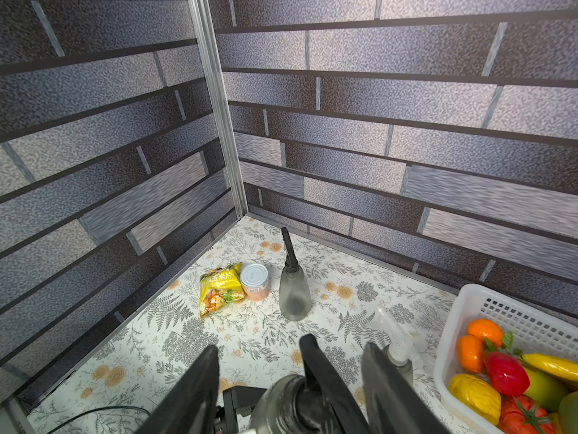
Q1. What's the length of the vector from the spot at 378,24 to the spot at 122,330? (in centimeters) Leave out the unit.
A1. 87.6

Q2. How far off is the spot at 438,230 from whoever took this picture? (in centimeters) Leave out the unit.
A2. 63.1

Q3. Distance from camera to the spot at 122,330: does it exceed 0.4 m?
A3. yes

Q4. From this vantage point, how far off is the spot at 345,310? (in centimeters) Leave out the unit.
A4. 62.6

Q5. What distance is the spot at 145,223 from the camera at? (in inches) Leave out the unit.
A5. 26.1

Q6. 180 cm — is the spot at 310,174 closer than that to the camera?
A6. yes

